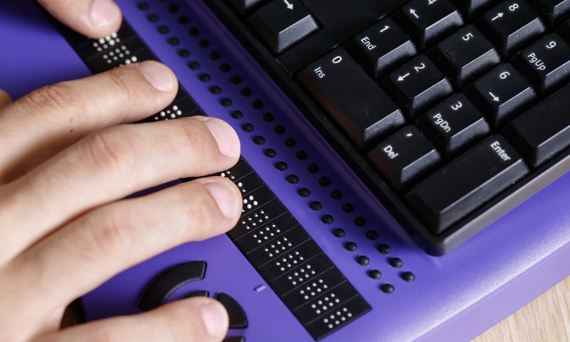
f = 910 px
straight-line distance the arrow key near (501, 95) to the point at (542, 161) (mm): 24
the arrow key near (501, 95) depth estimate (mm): 283
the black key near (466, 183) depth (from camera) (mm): 275
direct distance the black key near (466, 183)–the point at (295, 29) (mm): 78
